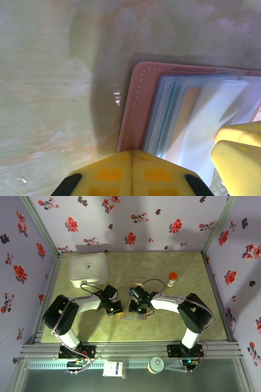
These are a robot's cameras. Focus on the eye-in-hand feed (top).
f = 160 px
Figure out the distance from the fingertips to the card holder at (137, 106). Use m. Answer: Around 0.031 m
